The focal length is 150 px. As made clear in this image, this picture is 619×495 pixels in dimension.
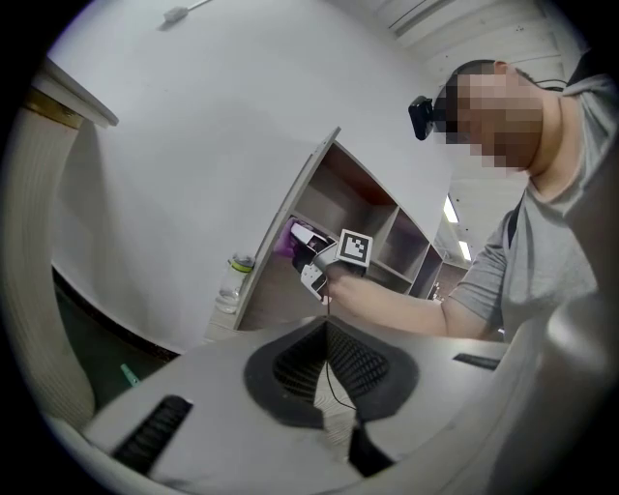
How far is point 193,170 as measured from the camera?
312 mm

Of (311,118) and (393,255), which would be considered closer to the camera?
(311,118)

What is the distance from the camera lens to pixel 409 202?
0.660 metres

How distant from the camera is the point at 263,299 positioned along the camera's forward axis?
0.458m

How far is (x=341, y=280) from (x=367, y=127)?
615 mm

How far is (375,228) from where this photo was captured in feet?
1.640

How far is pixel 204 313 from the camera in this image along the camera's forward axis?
39.4cm

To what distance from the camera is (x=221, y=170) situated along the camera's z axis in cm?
34.2

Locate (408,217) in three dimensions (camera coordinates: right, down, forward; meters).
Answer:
(0.350, -0.105, 0.482)

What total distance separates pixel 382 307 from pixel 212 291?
0.474 m

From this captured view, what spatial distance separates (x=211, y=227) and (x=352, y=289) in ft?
1.320

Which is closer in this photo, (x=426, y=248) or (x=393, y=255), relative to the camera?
(x=426, y=248)

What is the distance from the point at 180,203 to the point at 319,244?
15.82 inches

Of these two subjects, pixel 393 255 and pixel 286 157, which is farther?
pixel 393 255

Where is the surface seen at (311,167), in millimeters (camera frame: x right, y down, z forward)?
(-5, -183, 319)

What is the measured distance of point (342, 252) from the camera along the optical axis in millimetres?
265

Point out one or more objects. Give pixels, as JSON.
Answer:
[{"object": "clear bottle", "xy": [233, 283]}]

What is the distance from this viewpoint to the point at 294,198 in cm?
32.1
